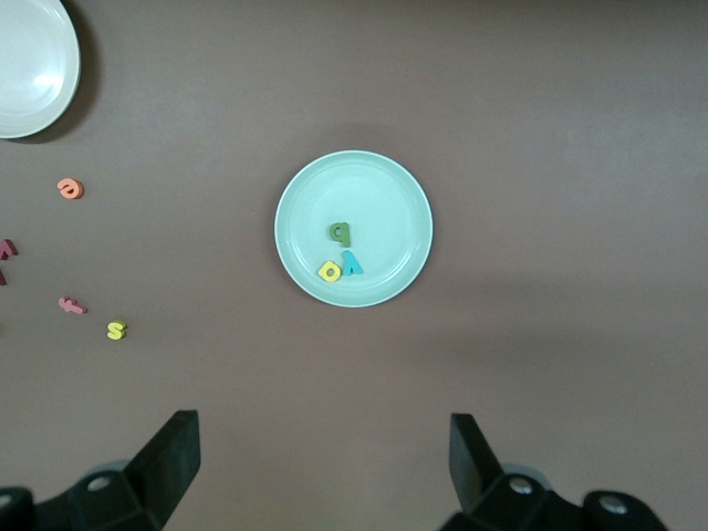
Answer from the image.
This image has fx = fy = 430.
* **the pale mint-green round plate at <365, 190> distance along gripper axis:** 40 cm
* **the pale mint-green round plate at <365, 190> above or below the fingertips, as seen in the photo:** above
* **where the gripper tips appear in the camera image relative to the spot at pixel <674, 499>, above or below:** above
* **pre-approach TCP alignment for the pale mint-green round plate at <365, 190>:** 3 cm right, 11 cm up
